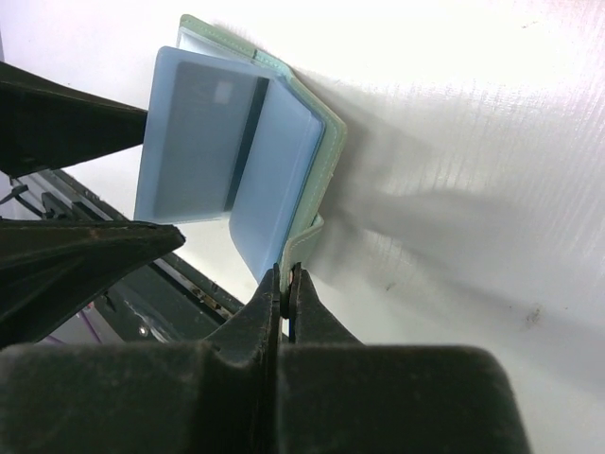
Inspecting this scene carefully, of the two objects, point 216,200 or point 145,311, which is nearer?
point 216,200

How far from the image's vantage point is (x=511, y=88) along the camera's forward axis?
0.435 ft

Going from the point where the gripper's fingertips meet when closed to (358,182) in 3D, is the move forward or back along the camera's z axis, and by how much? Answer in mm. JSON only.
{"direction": "forward", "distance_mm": 33}

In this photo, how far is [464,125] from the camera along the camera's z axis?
0.477 feet

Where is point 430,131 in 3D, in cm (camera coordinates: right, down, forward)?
(5.2, -4.1, 15.5)

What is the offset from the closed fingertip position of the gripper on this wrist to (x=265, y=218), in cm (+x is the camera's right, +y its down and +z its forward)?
(-1.3, -2.5, 3.4)

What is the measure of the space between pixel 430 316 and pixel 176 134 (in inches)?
5.66

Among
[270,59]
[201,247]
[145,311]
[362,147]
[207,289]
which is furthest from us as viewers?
[145,311]

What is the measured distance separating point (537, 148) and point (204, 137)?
140mm

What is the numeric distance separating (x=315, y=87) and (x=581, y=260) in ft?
0.451

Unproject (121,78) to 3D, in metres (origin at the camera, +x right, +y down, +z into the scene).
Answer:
(-0.159, -0.131, 0.318)

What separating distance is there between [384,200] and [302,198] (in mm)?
41

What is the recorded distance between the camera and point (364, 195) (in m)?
0.182

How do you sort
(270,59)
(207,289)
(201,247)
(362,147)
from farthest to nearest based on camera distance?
(207,289) > (201,247) > (270,59) > (362,147)

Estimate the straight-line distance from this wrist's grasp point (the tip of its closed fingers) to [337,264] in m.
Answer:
0.058

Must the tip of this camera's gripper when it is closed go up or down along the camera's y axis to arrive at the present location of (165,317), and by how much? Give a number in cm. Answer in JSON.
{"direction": "down", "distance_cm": 6.4}

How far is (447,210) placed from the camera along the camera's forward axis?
0.514ft

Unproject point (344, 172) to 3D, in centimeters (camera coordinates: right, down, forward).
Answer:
(2.0, -2.8, 18.7)

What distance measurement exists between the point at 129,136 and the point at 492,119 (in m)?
0.162

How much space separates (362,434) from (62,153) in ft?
0.647

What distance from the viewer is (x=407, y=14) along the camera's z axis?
0.151m

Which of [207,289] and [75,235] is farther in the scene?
[207,289]

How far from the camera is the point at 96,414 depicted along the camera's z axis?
31 mm

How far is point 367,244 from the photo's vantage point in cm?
18.6

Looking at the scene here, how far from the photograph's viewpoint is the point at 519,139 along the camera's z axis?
13.4 centimetres

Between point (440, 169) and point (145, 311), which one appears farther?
point (145, 311)

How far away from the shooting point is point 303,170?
155mm
